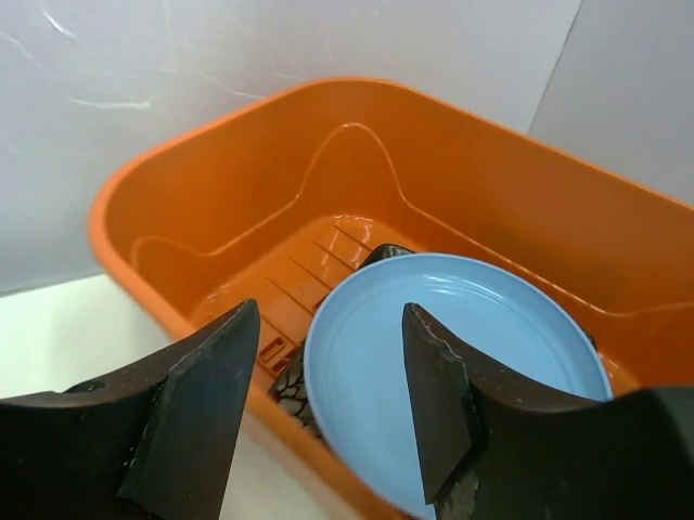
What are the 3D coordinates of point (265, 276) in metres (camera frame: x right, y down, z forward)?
(-0.076, 0.009, 0.391)

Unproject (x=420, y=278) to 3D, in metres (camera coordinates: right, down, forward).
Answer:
(0.058, 0.010, 0.340)

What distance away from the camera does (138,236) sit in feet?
0.88

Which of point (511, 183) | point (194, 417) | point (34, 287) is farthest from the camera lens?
point (34, 287)

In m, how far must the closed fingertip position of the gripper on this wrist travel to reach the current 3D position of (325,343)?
0.15

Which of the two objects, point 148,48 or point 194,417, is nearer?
point 194,417

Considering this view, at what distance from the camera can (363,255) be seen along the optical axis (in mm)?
419

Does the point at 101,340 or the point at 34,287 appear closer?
the point at 101,340

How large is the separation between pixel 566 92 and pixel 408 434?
46.5 centimetres

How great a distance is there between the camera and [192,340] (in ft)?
0.34

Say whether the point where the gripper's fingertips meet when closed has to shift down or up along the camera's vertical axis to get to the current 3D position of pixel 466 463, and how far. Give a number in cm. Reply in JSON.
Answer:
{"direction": "down", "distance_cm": 1.7}

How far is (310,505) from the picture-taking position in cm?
28.8

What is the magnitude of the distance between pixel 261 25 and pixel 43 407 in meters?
0.38

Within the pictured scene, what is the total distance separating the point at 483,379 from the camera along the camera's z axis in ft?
0.27

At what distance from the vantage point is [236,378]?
4.74 inches

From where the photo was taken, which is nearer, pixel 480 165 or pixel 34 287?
pixel 480 165

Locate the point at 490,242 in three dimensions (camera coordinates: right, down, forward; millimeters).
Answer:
(128, -22, 378)

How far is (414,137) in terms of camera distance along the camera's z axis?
373 millimetres

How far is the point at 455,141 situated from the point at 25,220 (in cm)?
39.8

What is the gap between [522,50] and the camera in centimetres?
47.7

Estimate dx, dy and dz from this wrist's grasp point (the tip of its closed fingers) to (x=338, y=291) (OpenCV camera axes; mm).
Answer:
(0, 2, 160)

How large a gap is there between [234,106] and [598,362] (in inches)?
14.25

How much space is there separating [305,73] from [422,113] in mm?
123

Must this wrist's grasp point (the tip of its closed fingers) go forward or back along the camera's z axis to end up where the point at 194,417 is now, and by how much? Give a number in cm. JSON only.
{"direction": "back", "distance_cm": 6.1}

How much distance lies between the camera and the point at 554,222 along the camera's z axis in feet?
1.09

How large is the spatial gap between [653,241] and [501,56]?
286 mm

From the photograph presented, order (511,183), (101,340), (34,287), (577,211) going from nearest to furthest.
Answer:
(577,211) < (511,183) < (101,340) < (34,287)
